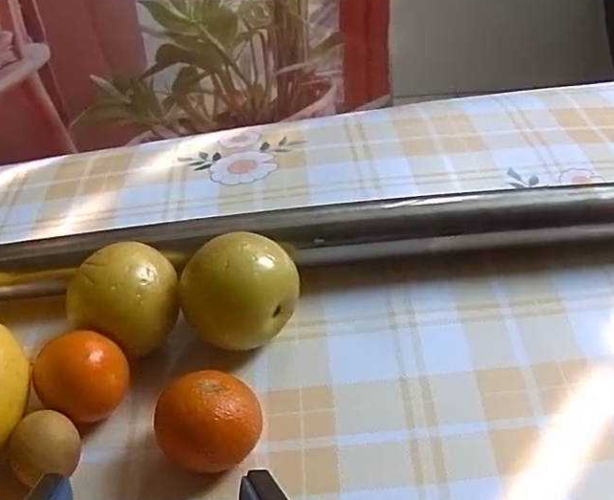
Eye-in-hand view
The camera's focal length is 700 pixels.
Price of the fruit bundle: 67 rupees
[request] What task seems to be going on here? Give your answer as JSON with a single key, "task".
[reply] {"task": "picking up fruit from a table with a gripper"}
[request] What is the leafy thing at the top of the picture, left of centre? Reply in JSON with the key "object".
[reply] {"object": "potted plant"}
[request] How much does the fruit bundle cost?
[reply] 67 rupees
[request] Work out how far the spot at 2,431 is from the camera's viewpoint. Report lengths in millimeters. Number only.
[reply] 230
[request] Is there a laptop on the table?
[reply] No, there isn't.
[request] From the camera, how far is the brown fruit at 43,447? Report lengths in millimeters. Number only.
[reply] 230
